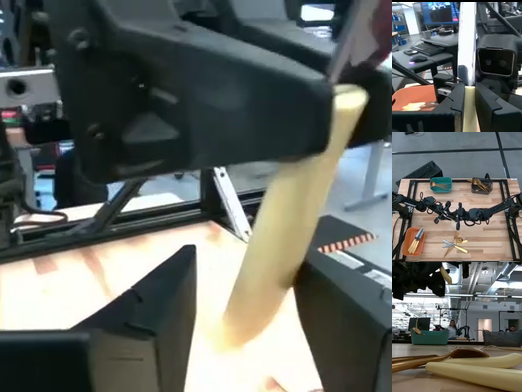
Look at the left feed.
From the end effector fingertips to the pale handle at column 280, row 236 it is 0.032 m.
